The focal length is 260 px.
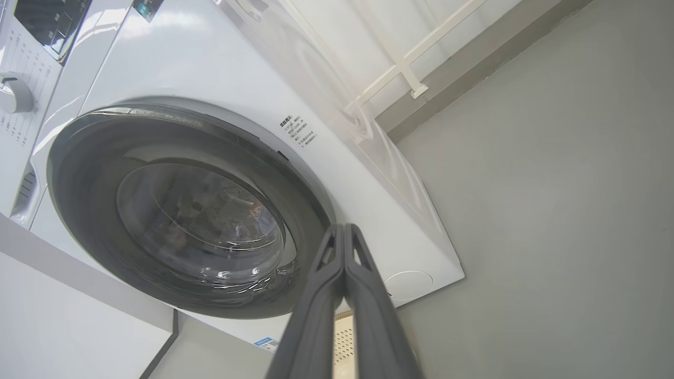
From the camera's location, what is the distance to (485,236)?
0.55 meters

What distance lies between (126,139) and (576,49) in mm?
1116

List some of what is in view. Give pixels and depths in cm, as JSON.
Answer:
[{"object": "white washing machine", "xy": [210, 58], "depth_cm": 29.5}]

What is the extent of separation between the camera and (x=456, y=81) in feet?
3.05

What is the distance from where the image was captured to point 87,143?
1.027 feet

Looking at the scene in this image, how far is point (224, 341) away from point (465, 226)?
3.481 feet

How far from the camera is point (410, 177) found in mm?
642

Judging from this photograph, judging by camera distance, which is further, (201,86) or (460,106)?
(460,106)

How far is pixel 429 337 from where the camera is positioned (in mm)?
495

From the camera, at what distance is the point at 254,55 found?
0.29m

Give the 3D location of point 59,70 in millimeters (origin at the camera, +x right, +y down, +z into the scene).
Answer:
(-352, -151, 305)

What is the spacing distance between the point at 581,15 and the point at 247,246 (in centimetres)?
124.8

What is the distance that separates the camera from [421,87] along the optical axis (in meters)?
1.02

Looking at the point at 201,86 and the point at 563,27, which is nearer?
the point at 201,86

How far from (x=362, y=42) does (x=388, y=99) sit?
24.7 cm

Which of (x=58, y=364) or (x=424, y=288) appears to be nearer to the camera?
(x=424, y=288)

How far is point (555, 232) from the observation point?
45.5cm

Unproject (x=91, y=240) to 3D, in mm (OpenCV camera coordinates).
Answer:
(-430, 91, 436)
